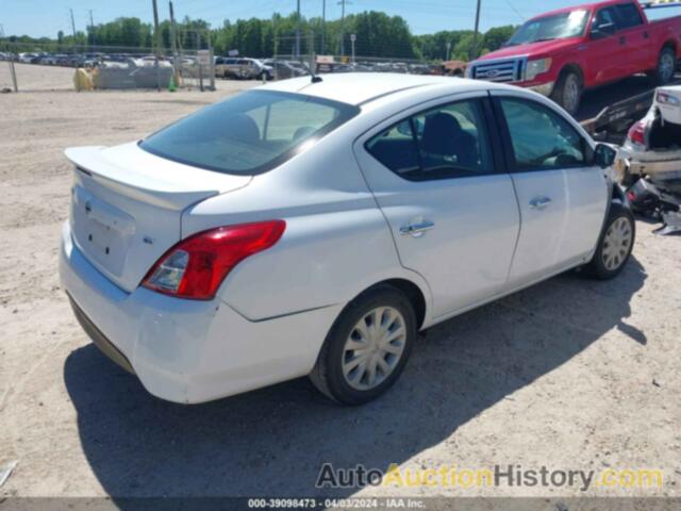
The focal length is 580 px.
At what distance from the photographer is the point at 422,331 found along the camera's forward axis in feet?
12.6

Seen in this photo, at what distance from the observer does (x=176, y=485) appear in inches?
103

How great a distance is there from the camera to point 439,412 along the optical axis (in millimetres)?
3182

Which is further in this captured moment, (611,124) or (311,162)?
(611,124)

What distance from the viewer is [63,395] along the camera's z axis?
3.25m

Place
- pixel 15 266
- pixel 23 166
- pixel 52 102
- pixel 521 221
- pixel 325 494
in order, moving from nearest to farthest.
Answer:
pixel 325 494 < pixel 521 221 < pixel 15 266 < pixel 23 166 < pixel 52 102

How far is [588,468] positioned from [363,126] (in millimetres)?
2022

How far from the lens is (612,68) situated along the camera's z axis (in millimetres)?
10242

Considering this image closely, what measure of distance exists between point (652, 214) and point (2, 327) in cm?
672

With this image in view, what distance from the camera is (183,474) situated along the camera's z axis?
269 centimetres

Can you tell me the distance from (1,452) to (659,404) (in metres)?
3.48

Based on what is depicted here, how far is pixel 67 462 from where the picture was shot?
108 inches

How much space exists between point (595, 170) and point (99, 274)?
3.51 metres

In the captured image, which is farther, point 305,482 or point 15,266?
point 15,266

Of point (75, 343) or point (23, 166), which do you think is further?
point (23, 166)

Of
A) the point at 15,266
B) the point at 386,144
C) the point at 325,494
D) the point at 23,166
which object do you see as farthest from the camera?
the point at 23,166

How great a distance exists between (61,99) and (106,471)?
21974 millimetres

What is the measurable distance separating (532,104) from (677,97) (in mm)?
3668

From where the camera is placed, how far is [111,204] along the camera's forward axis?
9.29 ft

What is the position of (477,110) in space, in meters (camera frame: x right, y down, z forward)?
(0.85, -0.90, 3.59)

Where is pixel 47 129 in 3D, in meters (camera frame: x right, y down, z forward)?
(-6.62, -2.85, 13.12)

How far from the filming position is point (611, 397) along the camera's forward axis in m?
3.35

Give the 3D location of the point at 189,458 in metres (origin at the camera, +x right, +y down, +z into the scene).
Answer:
(-0.73, 0.98, 2.80)
